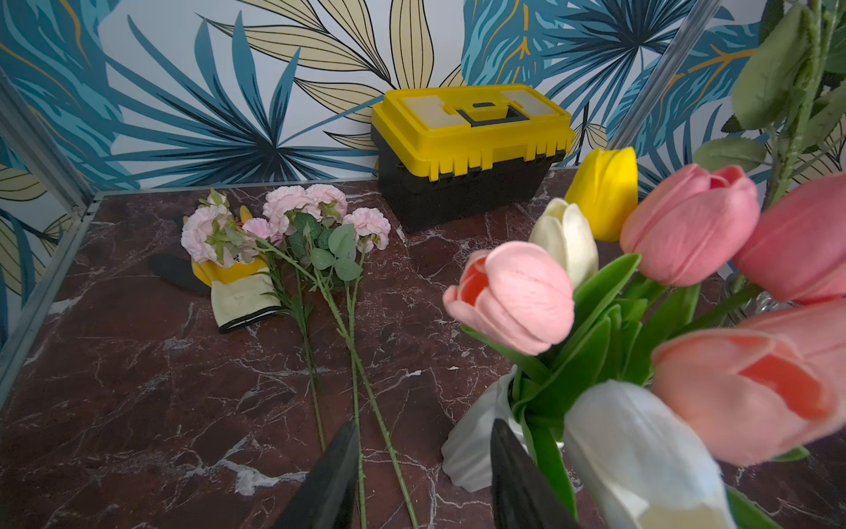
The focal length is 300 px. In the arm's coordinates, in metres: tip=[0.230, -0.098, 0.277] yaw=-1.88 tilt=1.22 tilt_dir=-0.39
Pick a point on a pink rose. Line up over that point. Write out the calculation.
Pink rose: pixel (368, 219)
Going straight down, the gripper lands at: (368, 514)
Offset right in the image ~ -0.045 m
Offset up in the image ~ 0.350 m
Image right, in the arm's axes = (cos(yaw), sin(yaw)) = (cos(-1.88), sin(-1.88)) = (-0.304, -0.953)
Image up, in the arm's axes = (-sin(yaw), cos(yaw)) = (0.953, -0.304)
Move = offset right * image right + offset up * image up = -0.045 * (-0.304, -0.953) + 0.350 * (0.953, -0.304) = (0.347, -0.064) m
New position = tip + move = (0.230, -0.098) + (0.347, -0.064) = (0.577, -0.162) m
Length of the move = sqrt(0.347**2 + (-0.064)**2) = 0.353 m
Lined up before the move (within 0.02 m)? 0.353 >= 0.02, so no
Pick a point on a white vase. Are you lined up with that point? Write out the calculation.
White vase: pixel (465, 450)
Going straight down, the gripper lands at: (368, 514)
Offset right in the image ~ 0.072 m
Offset up in the image ~ 0.034 m
Image right, in the arm's axes = (cos(yaw), sin(yaw)) = (cos(-1.88), sin(-1.88)) = (-0.304, -0.953)
Image up, in the arm's axes = (-sin(yaw), cos(yaw)) = (0.953, -0.304)
Move = offset right * image right + offset up * image up = 0.072 * (-0.304, -0.953) + 0.034 * (0.953, -0.304) = (0.011, -0.079) m
New position = tip + move = (0.230, -0.098) + (0.011, -0.079) = (0.241, -0.177) m
Length of the move = sqrt(0.011**2 + (-0.079)**2) = 0.080 m
Lined up (within 0.02 m)? 0.080 >= 0.02, so no
